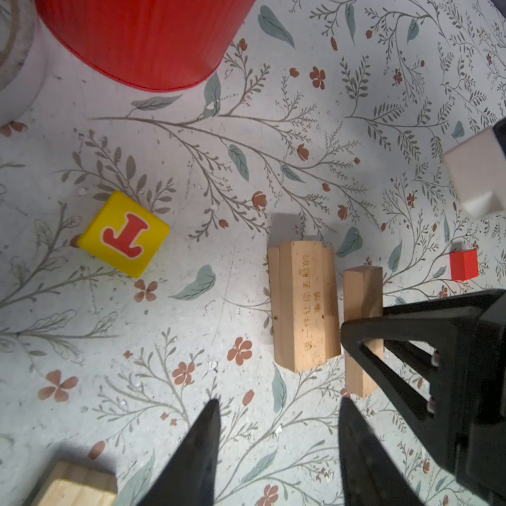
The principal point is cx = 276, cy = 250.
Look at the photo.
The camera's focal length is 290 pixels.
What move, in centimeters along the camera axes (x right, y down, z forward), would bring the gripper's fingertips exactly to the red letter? [-6.8, -6.3, 4.3]
